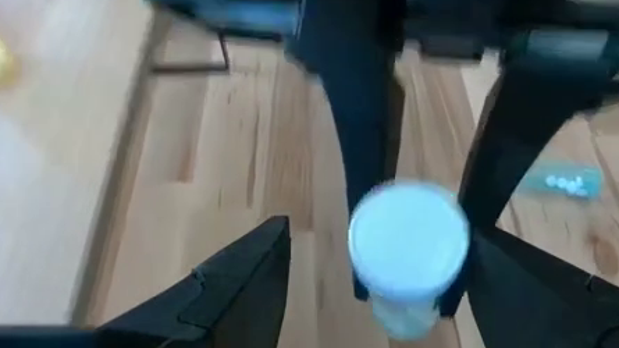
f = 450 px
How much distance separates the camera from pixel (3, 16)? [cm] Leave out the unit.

22.7

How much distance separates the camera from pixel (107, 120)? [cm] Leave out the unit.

18.9

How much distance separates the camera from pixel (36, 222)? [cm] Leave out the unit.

16.7

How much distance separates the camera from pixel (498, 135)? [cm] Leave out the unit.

13.4

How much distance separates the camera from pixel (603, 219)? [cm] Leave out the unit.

30.6

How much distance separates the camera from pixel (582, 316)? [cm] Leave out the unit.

6.1

